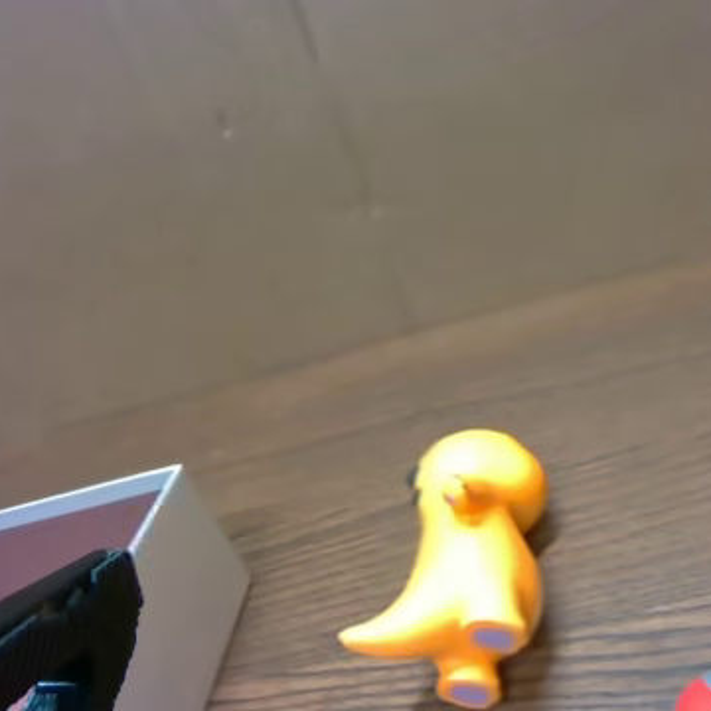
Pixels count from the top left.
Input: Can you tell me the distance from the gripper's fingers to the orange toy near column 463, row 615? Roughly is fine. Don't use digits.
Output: One hundred seventy-three millimetres
